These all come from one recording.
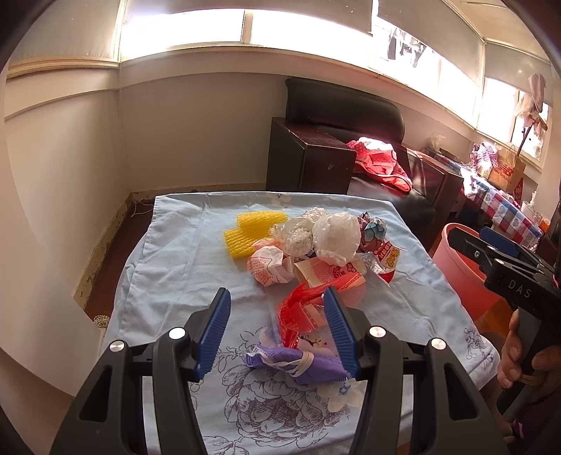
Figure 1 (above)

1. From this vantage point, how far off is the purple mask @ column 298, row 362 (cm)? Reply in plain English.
Somewhere near 16.2 cm.
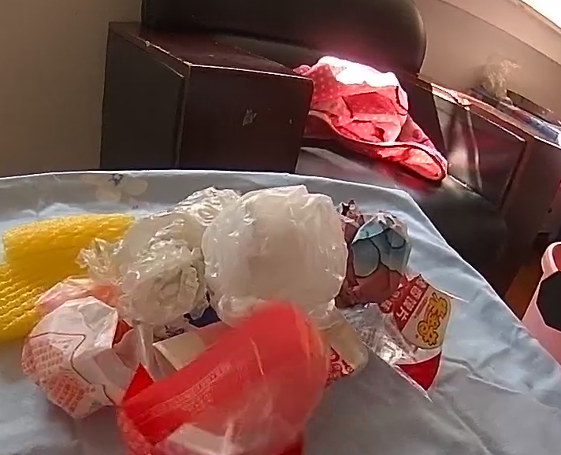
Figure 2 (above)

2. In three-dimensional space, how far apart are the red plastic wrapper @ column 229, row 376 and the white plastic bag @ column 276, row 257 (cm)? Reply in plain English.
roughly 6.5 cm
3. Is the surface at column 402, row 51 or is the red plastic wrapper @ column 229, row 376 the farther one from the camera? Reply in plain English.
The surface at column 402, row 51, by depth.
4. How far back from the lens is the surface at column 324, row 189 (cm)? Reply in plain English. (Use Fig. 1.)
Maybe 71.2 cm.
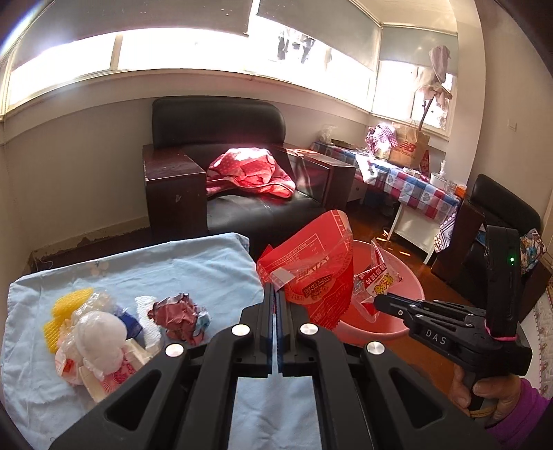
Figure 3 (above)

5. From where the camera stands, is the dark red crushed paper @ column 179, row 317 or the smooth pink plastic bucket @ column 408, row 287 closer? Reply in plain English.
the dark red crushed paper
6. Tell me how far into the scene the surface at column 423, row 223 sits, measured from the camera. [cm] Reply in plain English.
I'd say 123.0 cm.
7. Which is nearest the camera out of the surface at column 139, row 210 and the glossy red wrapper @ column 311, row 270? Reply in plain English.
The glossy red wrapper @ column 311, row 270 is closer to the camera.
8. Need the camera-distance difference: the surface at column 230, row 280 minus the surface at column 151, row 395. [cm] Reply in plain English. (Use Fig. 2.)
The surface at column 230, row 280 sits 5.9 cm further back.
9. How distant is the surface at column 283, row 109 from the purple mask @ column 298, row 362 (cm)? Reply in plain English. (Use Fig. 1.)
130.5 cm
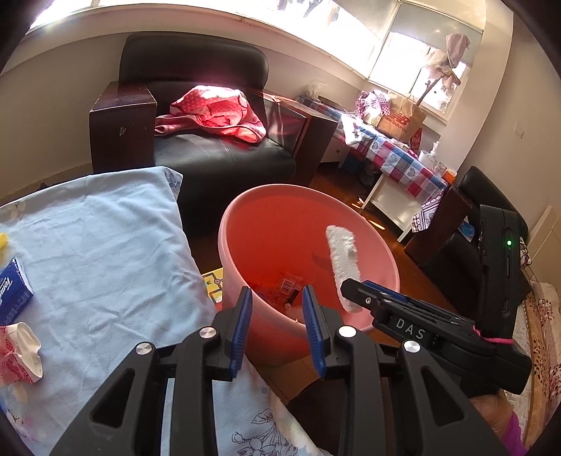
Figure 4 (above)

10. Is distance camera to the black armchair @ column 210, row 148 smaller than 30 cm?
no
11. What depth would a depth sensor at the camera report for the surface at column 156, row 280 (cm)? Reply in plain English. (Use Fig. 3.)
Approximately 30.2 cm.
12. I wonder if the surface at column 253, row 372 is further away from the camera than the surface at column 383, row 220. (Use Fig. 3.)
no
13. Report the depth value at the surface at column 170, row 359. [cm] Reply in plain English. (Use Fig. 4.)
Depth: 6.5 cm.
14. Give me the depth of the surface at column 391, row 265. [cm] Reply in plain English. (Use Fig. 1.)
Roughly 28.0 cm.
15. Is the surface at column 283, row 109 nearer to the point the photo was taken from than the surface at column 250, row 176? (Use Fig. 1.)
yes
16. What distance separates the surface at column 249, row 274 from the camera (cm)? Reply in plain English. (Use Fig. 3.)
It's 33.2 cm away.
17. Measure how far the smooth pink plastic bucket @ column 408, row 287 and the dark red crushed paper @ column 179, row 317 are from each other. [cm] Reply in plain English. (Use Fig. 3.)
Approximately 37.3 cm.
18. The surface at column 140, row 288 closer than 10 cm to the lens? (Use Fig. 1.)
no
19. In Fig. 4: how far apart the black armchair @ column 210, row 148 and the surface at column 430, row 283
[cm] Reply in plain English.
That's roughly 141.9 cm.
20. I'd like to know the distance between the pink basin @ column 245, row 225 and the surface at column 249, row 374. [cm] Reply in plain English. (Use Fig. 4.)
My estimate is 17.8 cm.
